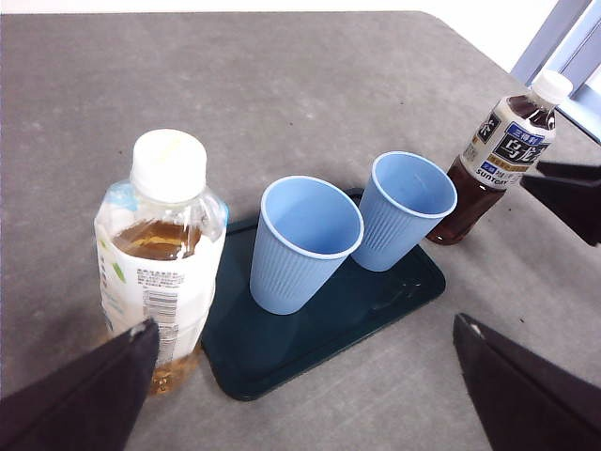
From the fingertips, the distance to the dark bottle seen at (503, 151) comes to 35 cm.
